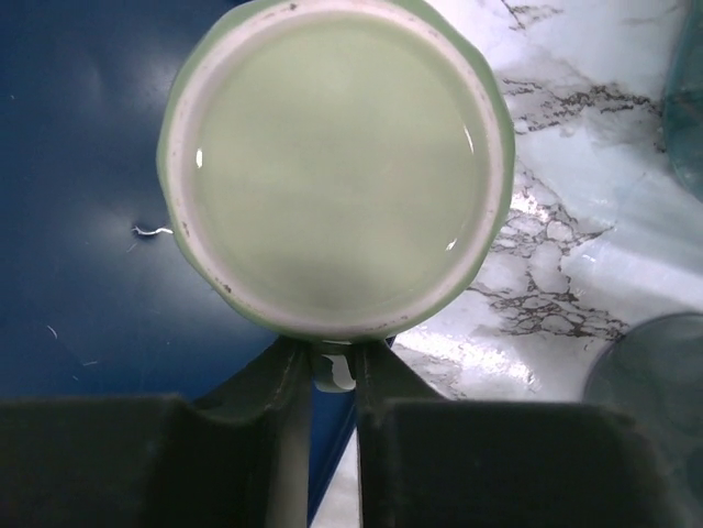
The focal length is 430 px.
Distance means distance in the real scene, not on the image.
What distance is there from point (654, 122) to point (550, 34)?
0.186 ft

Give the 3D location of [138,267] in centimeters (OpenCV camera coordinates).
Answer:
(-9.4, -0.1, 18.7)

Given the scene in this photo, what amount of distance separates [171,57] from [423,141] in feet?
0.408

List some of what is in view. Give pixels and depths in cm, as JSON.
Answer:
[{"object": "blue mat", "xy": [77, 220], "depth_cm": 18.1}, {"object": "mug", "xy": [342, 165], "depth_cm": 9.2}]

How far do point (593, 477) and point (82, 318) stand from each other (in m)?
0.215

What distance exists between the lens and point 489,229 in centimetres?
9.7

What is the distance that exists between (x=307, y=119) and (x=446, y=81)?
3.0 centimetres

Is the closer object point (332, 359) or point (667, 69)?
point (332, 359)

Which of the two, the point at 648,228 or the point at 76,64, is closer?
the point at 76,64

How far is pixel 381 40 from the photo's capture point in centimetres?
8.8

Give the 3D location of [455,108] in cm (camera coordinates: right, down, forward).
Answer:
(2.1, -3.4, 9.1)

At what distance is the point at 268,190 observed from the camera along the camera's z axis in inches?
3.66

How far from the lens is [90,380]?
0.661 feet

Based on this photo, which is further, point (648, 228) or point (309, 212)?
point (648, 228)

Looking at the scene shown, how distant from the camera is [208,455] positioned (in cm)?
4.7

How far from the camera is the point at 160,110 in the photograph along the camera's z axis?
17.0cm

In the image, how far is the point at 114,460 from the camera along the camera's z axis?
3.1 centimetres

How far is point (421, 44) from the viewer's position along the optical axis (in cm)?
8.8
